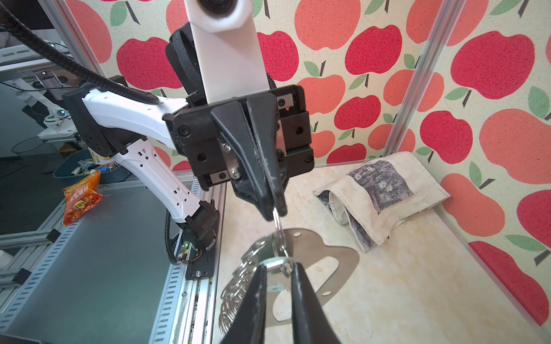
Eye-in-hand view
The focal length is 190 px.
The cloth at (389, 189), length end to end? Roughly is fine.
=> roughly 14 inches
